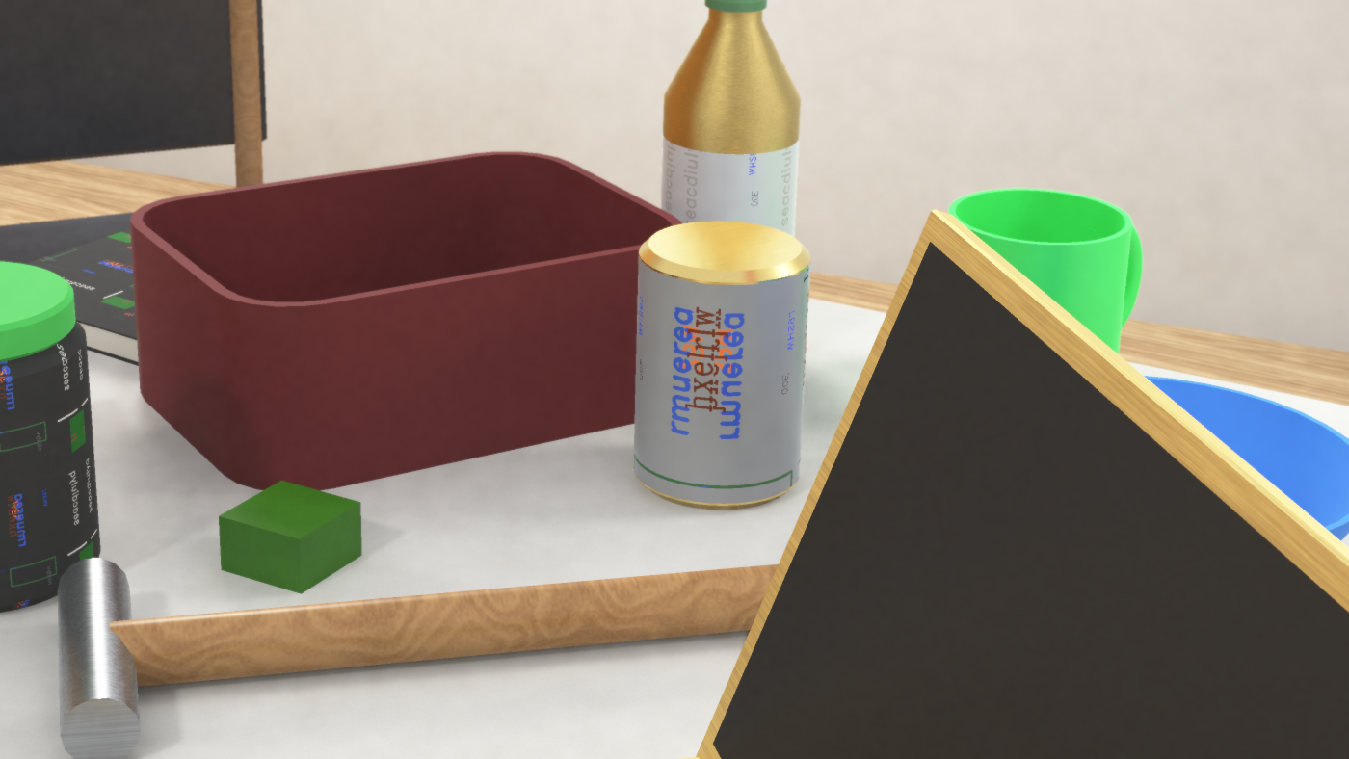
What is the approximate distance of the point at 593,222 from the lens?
3.896 ft

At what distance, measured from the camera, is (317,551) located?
947mm

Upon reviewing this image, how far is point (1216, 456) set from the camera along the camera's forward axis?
58.5 centimetres

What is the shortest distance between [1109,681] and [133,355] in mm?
685

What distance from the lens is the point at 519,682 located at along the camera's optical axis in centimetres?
88.2

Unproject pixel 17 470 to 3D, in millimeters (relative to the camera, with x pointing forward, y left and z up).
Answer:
(899, 249, -35)

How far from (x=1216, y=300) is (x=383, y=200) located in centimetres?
251.0

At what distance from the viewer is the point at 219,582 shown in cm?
95.1

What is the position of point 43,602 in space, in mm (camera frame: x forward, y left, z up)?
(931, 248, -88)

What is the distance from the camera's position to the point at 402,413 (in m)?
1.043

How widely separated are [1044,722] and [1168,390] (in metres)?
0.443

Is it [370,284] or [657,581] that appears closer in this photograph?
[657,581]

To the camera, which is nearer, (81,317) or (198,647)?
(198,647)

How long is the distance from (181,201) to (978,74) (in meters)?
2.516

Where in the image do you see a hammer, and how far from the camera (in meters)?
[355, 635], 0.874 meters

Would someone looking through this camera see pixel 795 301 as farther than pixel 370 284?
No

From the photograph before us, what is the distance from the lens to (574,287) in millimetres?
1070

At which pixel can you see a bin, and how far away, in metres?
(394, 345), 1.029 metres

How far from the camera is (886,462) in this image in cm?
74.3
